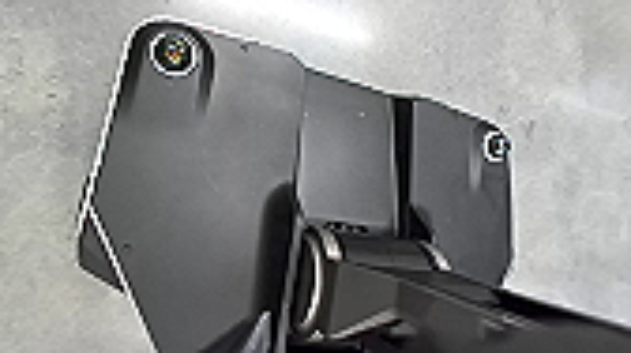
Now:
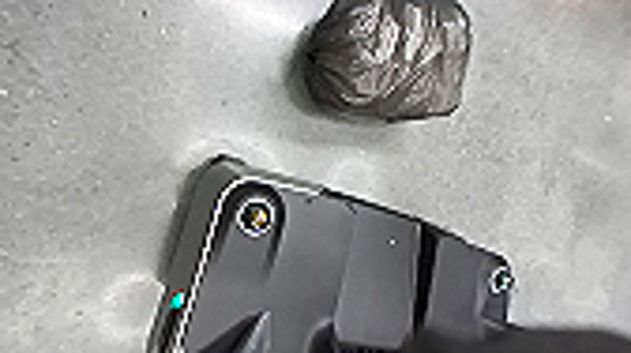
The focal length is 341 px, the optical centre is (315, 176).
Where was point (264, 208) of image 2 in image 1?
[183, 41]
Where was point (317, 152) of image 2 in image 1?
hidden
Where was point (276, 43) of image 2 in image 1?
out of view
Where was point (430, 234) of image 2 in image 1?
[404, 102]
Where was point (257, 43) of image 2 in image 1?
out of view
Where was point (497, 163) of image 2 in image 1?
[480, 68]
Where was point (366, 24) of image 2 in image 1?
out of view
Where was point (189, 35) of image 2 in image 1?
out of view
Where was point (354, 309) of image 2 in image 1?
[322, 182]
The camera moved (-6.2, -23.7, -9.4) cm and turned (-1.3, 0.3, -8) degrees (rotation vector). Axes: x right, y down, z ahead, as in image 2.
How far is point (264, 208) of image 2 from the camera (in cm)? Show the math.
Same point in image 1: (183, 41)
Lens distortion: small
Corrected for the turn = (183, 41) rotated by (1.3, -0.3, 8) degrees = (200, 14)
Parallax in y = 14 - 208 = -194 px
Pixels from centre = 14 - 176 = -162 px
Depth = (focal length * move down - pixels from centre * move ahead) / parallax = (341 * (-23.7) - (-162) * (-9.4)) / (-194) = (-8081.7 - 1522.8) / (-194) = -9604.5 / (-194) = 49.5 cm
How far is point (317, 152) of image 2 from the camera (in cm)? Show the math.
Same point in image 1: hidden, so can't triangulate
Depth by eye ~ 85.2 cm
